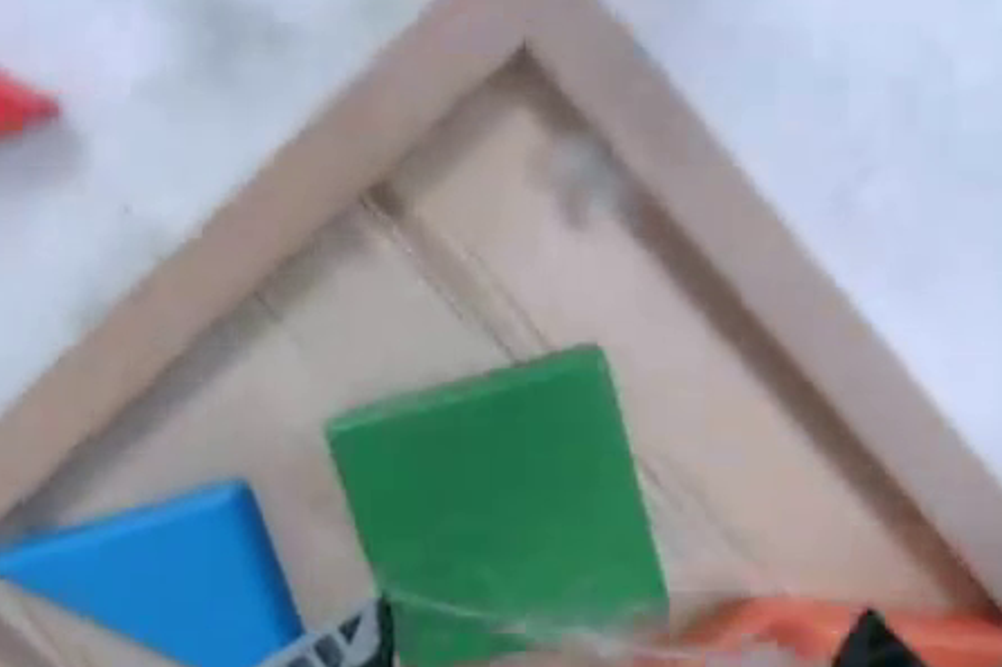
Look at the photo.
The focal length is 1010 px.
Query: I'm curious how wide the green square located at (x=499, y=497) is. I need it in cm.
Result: 3.7 centimetres
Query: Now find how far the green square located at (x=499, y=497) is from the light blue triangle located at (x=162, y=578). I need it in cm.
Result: 4.7 centimetres
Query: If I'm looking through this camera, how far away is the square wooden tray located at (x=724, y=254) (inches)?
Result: 5.0 inches
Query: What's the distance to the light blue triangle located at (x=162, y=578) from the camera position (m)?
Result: 0.137 metres
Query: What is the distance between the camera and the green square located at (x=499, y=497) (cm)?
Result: 13.3 centimetres
